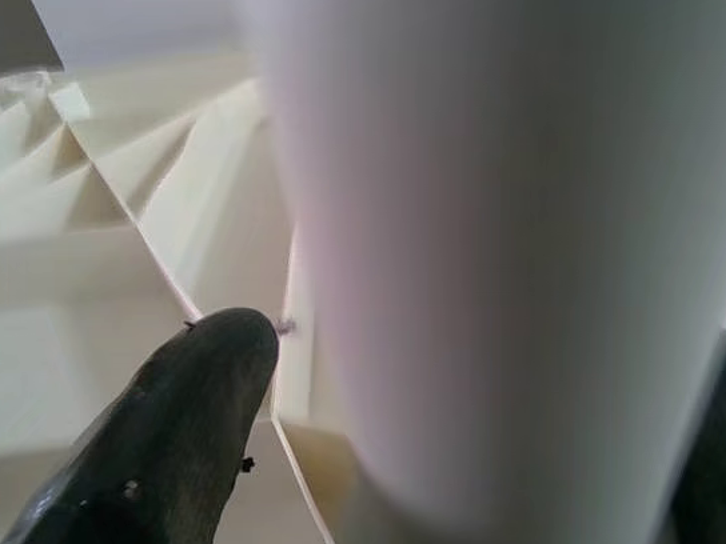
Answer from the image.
(1) I'm wondering how far pixel [567, 16] is from the leg near [522, 232]. Give it in mm. Roughly is fine.
Solution: 18 mm.
(2) I'm wondering how far pixel [567, 10] is from pixel [152, 400]. Give it in mm. Roughly is fine.
Solution: 62 mm.
(3) I'm wondering how far pixel [397, 486] is from pixel [134, 446]. Give it in mm. Roughly is fine.
Solution: 31 mm.
(4) I'm wondering how far pixel [503, 30] is from pixel [589, 96]. Give it in mm. Roughly is fine.
Solution: 9 mm.
(5) Find out if the leg near [522, 232] is farther than 90 mm from the camera
True or false?
Solution: False.
(6) Which sits in front relative to the camera, pixel [397, 486] or pixel [503, 30]?
Solution: Pixel [503, 30].
